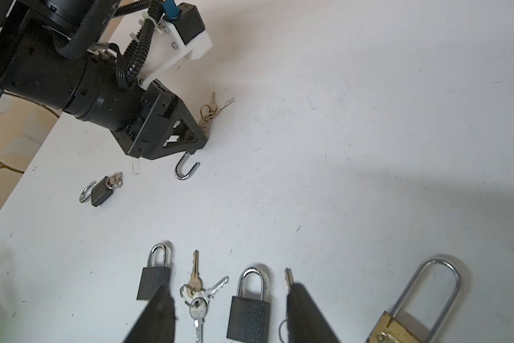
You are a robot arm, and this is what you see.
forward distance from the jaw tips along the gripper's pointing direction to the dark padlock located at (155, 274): 0.144 m
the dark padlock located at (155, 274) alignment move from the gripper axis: 0.072 m to the left / 0.167 m down
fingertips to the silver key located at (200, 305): 0.025 m to the left / 0.162 m down / 0.110 m forward
